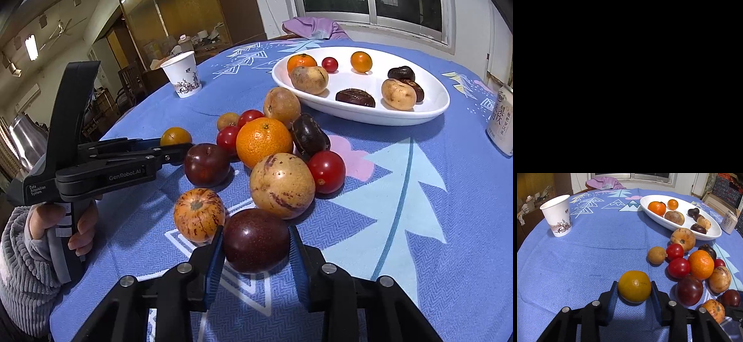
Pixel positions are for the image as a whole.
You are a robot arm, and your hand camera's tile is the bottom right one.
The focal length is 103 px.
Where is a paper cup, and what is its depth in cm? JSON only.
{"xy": [557, 215], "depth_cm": 15.3}
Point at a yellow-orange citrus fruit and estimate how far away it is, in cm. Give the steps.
Pixel: (634, 286)
Edges: (617, 286), (651, 286)
Span in pixels = 651 - 617 = 34 px
Physical span: about 3.5 cm
Distance from the camera = focal length * physical span / span in pixels = 103 * 3.5 / 34 = 10.6 cm
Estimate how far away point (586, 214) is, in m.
0.260
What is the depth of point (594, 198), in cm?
35.8
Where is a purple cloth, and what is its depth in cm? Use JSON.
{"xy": [604, 183], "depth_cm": 80.0}
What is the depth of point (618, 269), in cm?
14.9
